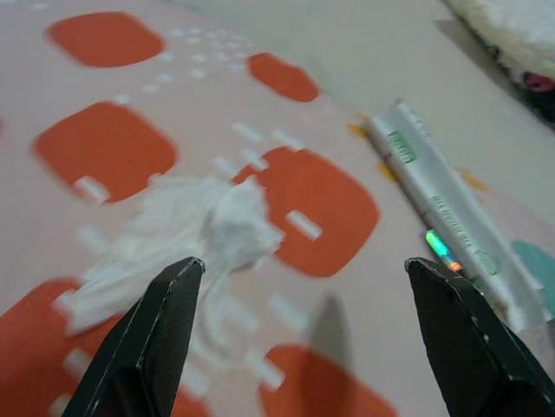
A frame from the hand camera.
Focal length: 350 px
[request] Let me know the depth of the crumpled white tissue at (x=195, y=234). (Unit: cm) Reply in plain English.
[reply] Looks like 14.9 cm.
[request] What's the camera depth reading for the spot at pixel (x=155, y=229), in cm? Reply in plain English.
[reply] Looks like 14.7 cm.
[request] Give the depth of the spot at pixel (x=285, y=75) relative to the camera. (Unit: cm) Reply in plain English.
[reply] 24.9 cm, roughly.
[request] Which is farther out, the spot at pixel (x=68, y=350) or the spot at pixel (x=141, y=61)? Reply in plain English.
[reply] My answer is the spot at pixel (x=141, y=61).
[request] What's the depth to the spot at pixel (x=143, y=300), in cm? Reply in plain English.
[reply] Roughly 8.0 cm.
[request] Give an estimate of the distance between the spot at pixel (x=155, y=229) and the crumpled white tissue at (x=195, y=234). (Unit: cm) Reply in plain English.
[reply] They're about 1.6 cm apart.
